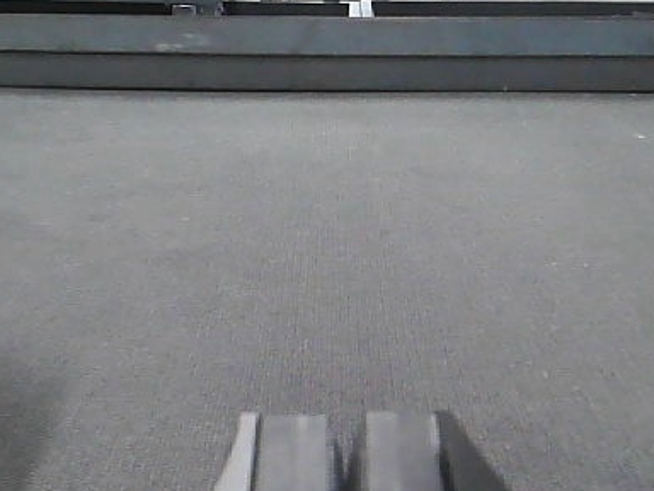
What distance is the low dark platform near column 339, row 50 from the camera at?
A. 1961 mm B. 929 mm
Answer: B.
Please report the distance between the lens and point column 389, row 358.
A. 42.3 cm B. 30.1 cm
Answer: A.
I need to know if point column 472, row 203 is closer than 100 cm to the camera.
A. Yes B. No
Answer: A.
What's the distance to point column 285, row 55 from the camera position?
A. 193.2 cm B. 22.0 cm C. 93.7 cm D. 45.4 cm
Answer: C.
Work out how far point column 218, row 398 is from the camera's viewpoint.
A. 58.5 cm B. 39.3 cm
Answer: B.
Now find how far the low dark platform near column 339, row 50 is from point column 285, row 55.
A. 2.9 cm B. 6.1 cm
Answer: B.
